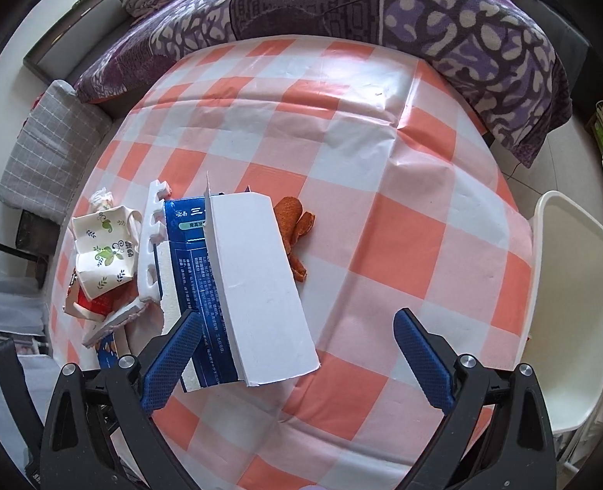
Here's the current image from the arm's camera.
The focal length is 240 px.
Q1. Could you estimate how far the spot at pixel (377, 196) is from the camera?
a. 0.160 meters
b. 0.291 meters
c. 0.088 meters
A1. a.

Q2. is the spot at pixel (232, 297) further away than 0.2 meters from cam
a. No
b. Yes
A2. a.

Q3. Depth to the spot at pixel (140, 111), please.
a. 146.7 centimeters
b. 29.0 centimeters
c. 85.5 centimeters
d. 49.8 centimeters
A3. b.

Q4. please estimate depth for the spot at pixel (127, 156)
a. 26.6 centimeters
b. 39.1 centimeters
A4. a.

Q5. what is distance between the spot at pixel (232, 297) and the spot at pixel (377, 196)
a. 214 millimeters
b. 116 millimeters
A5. b.

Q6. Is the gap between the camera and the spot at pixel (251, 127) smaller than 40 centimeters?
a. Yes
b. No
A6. a.

